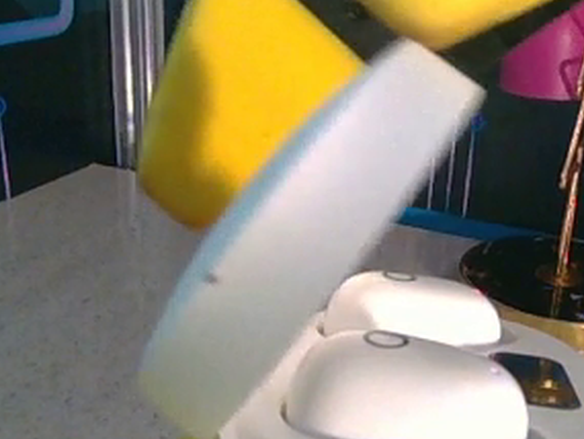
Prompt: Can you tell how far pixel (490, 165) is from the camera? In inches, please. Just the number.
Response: 29.3

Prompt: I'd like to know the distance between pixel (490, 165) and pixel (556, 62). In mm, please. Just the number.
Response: 168

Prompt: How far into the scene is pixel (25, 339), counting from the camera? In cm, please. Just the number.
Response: 54.8

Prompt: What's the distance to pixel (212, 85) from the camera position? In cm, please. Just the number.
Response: 14.7

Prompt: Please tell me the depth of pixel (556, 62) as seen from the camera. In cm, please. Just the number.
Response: 59.2

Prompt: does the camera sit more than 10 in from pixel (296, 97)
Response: No.

